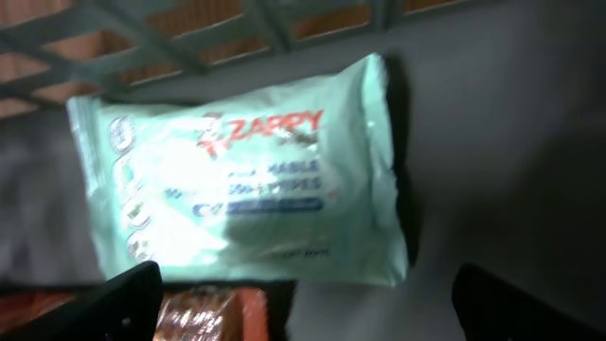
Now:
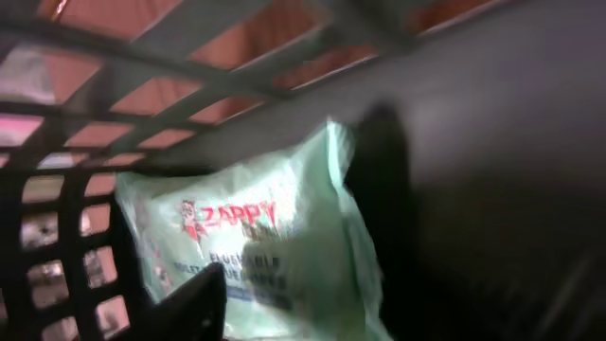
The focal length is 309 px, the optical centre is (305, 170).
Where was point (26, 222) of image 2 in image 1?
out of view
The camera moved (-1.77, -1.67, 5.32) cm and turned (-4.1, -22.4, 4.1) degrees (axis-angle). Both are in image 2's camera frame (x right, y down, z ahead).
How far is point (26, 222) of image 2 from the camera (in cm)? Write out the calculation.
In image 1: out of view, so can't triangulate
Estimated depth: about 14.7 cm
